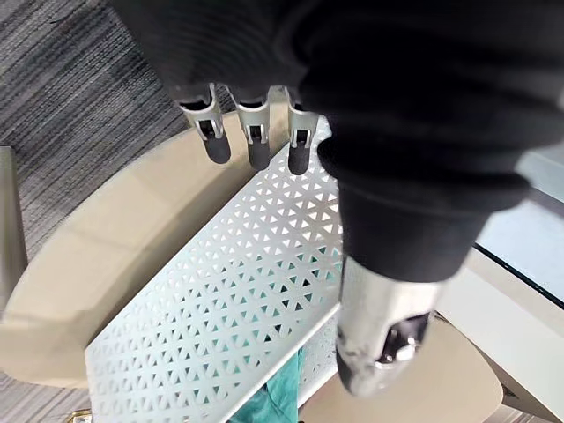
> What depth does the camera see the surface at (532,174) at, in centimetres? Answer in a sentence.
The surface at (532,174) lies at roughly 35.6 centimetres from the camera.
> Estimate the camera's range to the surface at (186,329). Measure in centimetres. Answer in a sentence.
Relative to the camera, the surface at (186,329) sits at a depth of 23.2 centimetres.
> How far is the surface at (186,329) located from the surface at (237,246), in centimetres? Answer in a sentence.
Between the surface at (186,329) and the surface at (237,246), the distance is 8.6 centimetres.
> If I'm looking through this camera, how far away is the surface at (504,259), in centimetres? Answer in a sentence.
The distance between the lens and the surface at (504,259) is 38.3 centimetres.
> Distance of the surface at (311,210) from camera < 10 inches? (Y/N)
Y
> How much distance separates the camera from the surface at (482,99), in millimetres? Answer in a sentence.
The surface at (482,99) sits 39 millimetres from the camera.
